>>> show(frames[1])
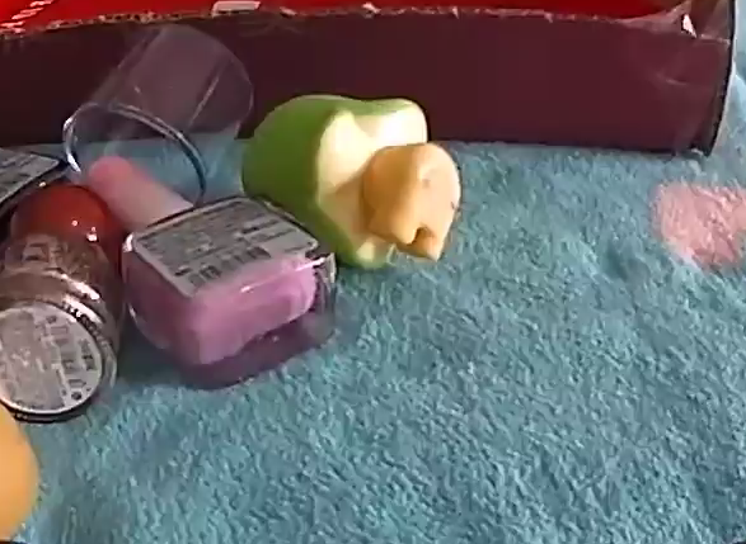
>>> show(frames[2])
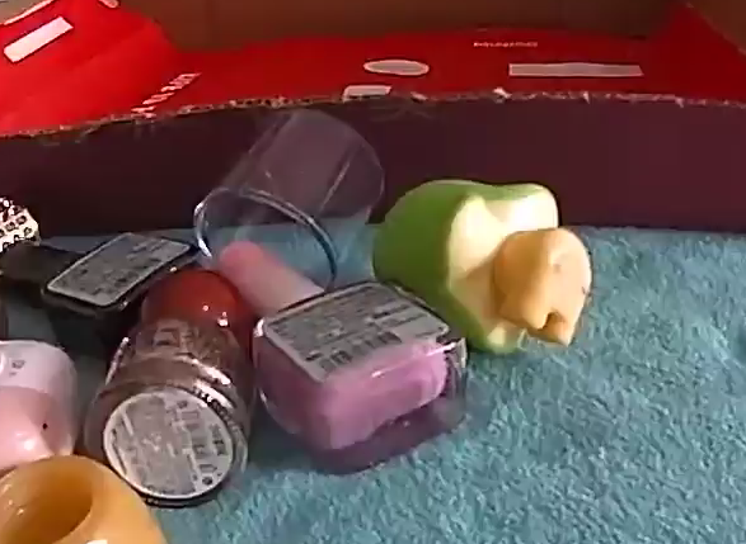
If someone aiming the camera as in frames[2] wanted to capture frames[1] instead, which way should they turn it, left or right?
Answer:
right
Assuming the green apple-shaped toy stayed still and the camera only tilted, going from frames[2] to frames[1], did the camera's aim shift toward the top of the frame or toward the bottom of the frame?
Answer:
toward the bottom of the frame
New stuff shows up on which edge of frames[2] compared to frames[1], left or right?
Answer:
left
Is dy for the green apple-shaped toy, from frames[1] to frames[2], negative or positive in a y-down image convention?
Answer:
positive
